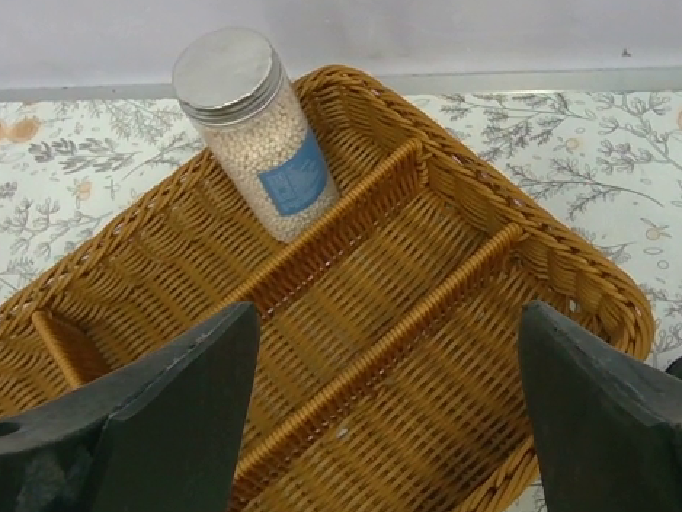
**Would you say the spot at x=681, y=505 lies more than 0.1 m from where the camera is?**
nope

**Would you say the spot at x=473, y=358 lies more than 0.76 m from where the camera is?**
nope

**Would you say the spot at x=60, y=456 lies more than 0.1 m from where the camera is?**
nope

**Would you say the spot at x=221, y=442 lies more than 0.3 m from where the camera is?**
nope

